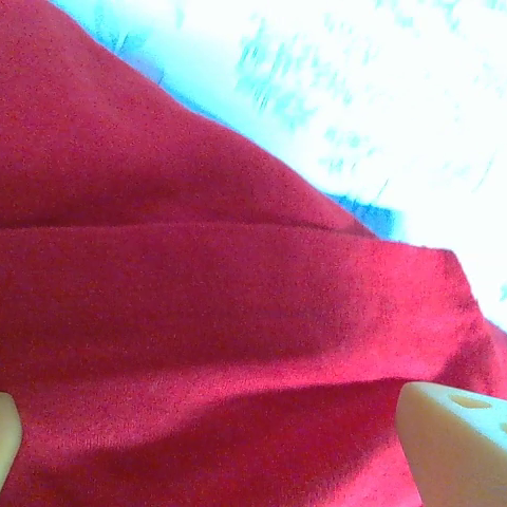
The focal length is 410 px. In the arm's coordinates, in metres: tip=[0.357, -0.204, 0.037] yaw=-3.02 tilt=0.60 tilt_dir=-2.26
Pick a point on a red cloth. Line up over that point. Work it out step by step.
Red cloth: pixel (202, 337)
Where the gripper would land: (191, 395)
Offset right in the picture ≈ 0.004 m
Offset up in the picture ≈ 0.014 m
Picture right, in the arm's axes = (cos(yaw), sin(yaw)) = (cos(-3.02), sin(-3.02)) = (-0.993, -0.121)
Picture up, in the arm's axes = (-sin(yaw), cos(yaw)) = (0.121, -0.993)
Move = offset right · picture right + offset up · picture up = 0.004 · (-0.993, -0.121) + 0.014 · (0.121, -0.993) = (-0.002, -0.014) m
New position = tip + move = (0.357, -0.204) + (-0.002, -0.014) = (0.355, -0.218) m
Length of the move = √((-0.002)² + (-0.014)²) = 0.014 m
Lined up already (within 0.02 m)? 0.014 < 0.02, so yes
